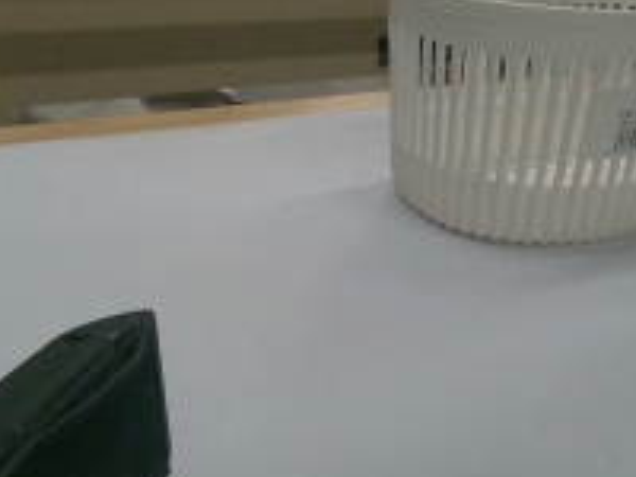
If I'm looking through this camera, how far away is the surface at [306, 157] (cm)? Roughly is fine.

Approx. 39 centimeters.

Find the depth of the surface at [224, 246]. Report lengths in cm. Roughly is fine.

Approx. 30 centimeters.

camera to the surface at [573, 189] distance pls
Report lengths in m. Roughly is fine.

Approx. 0.28 meters.

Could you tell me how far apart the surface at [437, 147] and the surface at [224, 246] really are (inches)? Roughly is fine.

Approx. 4 inches.

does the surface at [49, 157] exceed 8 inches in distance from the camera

Yes.

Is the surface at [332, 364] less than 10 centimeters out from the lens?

No.

